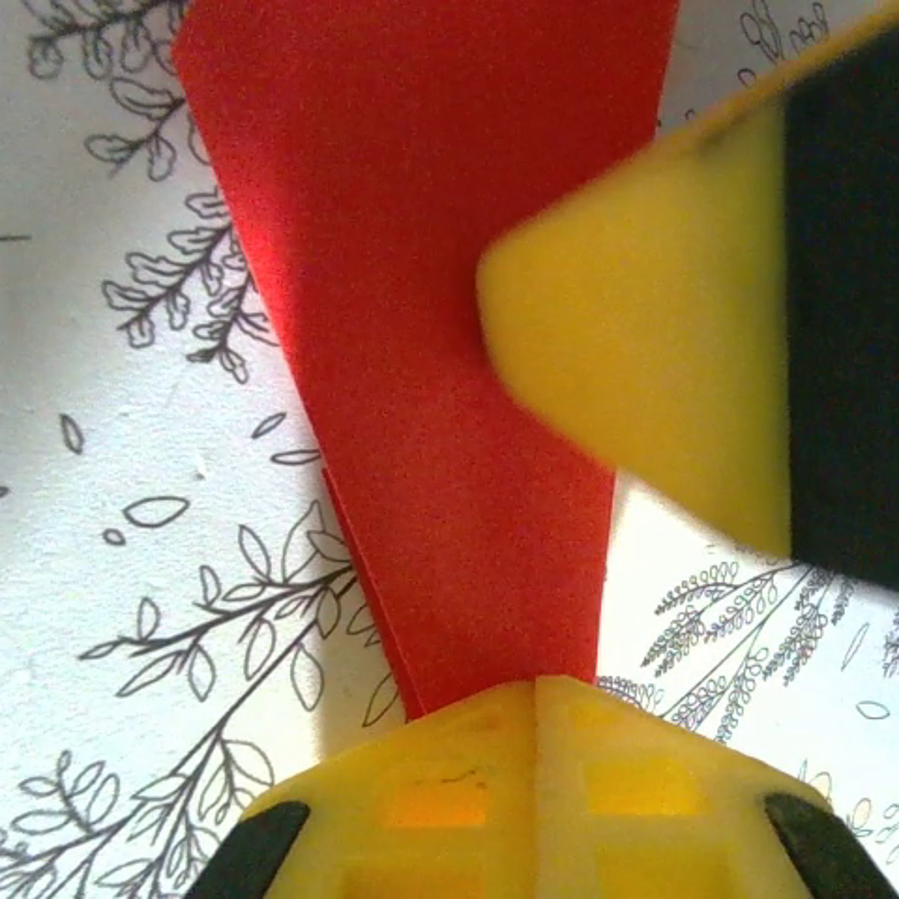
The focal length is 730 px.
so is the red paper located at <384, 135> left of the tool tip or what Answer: Yes
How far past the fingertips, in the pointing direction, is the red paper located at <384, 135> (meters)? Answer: 0.009
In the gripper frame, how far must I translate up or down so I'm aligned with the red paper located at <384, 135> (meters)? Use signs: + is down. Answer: -0.068
